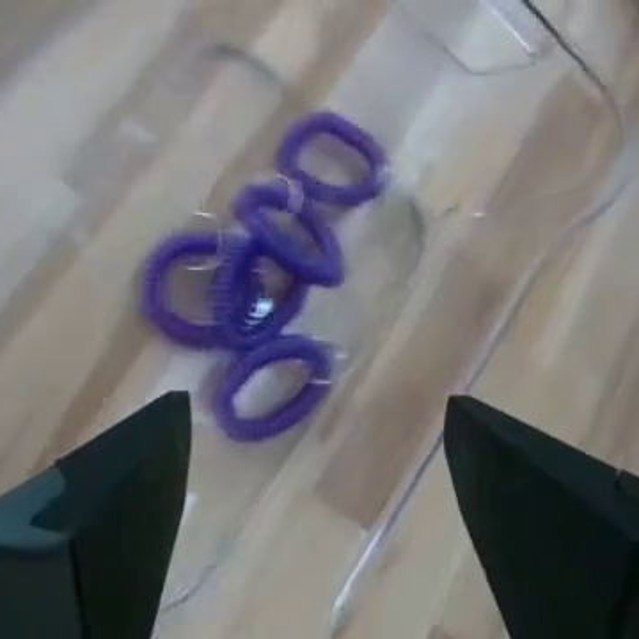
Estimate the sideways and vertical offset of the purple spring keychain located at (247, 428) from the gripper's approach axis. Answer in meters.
0.024 m to the left and 0.073 m down.
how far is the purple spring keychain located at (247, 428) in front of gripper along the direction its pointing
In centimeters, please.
12.3 cm.
